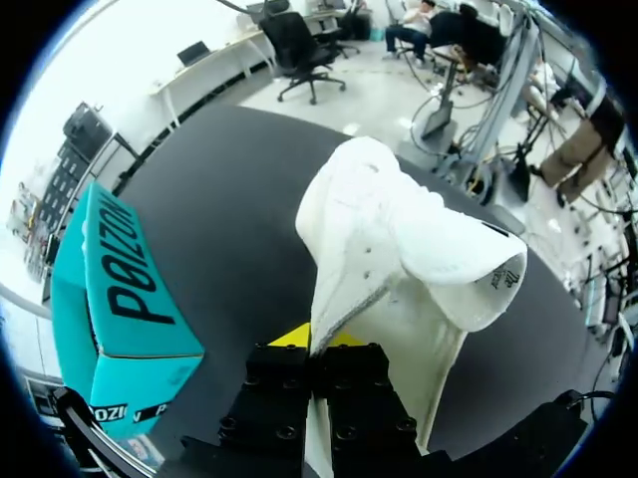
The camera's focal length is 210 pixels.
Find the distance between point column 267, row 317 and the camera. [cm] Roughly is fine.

23

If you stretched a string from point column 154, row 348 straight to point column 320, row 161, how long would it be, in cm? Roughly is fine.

33

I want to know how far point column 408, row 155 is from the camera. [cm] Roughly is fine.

89

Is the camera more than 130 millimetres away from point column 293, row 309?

Yes

